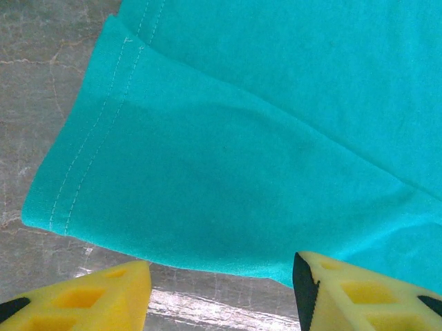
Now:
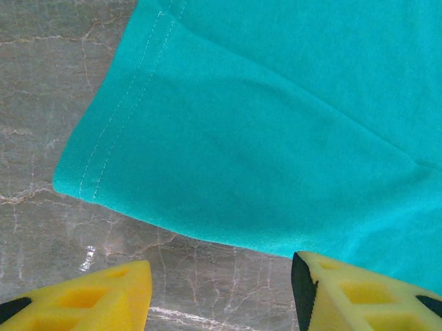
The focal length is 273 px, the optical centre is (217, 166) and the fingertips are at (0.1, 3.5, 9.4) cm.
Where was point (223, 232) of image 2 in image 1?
[198, 261]
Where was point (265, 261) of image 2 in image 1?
[246, 281]
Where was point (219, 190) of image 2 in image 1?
[194, 218]
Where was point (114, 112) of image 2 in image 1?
[85, 142]
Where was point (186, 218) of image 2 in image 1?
[161, 248]
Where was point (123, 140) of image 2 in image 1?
[94, 170]
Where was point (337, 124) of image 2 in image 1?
[317, 145]
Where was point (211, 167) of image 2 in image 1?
[187, 194]
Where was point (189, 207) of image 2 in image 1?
[163, 237]
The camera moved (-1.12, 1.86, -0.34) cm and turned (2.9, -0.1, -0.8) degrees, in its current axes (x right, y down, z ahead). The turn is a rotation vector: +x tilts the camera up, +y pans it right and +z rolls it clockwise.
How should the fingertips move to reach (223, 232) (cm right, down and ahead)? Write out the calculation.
Match in image 1: (198, 261)
Lens distortion: small
With the camera's turn undone = (198, 261) rotated by (-2.9, 0.1, 0.8) degrees = (197, 276)
Parallax in y = 276 - 232 = 44 px
Pixels from centre = 276 - 166 = 110 px
Depth = (focal length * move down - pixels from centre * move ahead) / parallax = (273 * 1.86 - 110 * (-0.34)) / 44 = (507.78 - (-37.4)) / 44 = 545.18 / 44 = 12.4 cm
Right of the camera = (x - centre x) * depth / focal length = (223 - 217) * 12.4 / 273 = 0.3 cm
Down from the camera = (y - centre y) * depth / focal length = (232 - 166) * 12.4 / 273 = 3.0 cm
Offset = (right, down, depth) - fingertips = (0.3, 3.0, 12.4) - (0.1, 3.5, 9.4) = (0.2, -0.5, 3.0) cm
Between the fingers? no
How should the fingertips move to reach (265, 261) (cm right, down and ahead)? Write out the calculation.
Match in image 1: (246, 281)
Lens distortion: small
With the camera's turn undone = (246, 281) rotated by (-2.9, 0.1, 0.8) degrees = (245, 298)
Parallax in y = 298 - 261 = 37 px
Pixels from centre = 298 - 166 = 132 px
Depth = (focal length * move down - pixels from centre * move ahead) / parallax = (273 * 1.86 - 132 * (-0.34)) / 37 = (507.78 - (-44.88)) / 37 = 552.66 / 37 = 14.9 cm
Right of the camera = (x - centre x) * depth / focal length = (265 - 217) * 14.9 / 273 = 2.6 cm
Down from the camera = (y - centre y) * depth / focal length = (261 - 166) * 14.9 / 273 = 5.2 cm
Offset = (right, down, depth) - fingertips = (2.6, 5.2, 14.9) - (0.1, 3.5, 9.4) = (2.5, 1.7, 5.5) cm
Between the fingers? no
